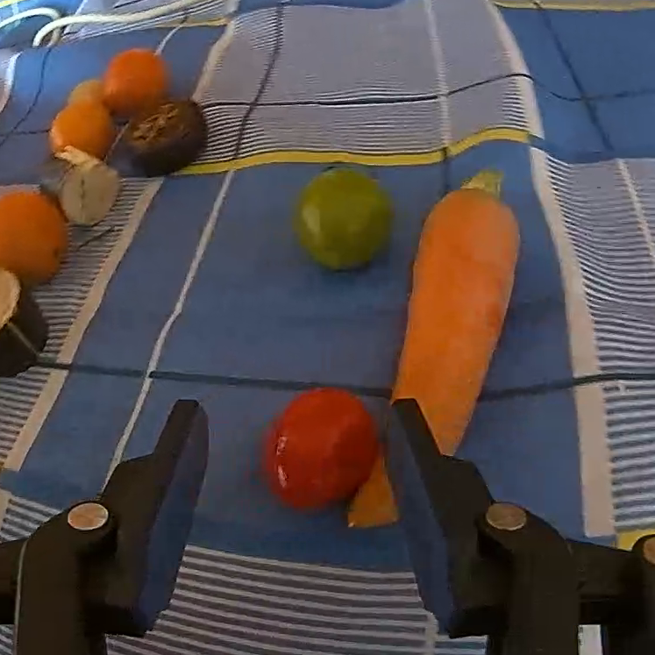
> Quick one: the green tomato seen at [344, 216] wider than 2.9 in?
no
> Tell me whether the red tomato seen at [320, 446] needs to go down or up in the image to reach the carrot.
up
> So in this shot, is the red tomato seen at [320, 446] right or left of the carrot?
left
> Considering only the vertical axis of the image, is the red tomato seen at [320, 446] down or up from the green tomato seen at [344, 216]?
down
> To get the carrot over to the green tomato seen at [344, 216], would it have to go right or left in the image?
left
